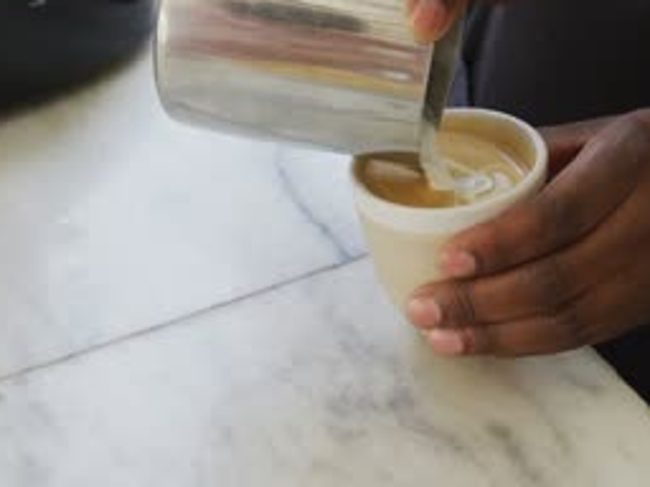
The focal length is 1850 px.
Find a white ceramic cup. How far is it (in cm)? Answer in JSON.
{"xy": [435, 227], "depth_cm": 69.3}
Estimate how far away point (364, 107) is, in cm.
66.7
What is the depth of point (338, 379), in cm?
72.9
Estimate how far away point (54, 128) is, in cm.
88.5
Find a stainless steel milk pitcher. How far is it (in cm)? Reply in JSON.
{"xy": [298, 31], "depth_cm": 66.3}
